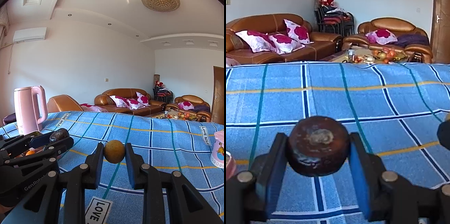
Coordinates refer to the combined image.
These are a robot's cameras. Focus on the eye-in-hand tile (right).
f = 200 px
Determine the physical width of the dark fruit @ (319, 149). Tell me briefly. About 1.4 inches, judging by the image.
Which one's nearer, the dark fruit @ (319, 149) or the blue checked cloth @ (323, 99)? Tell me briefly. Going with the dark fruit.
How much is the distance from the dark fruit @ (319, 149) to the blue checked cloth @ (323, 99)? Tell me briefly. Straight line: 9.9 inches.
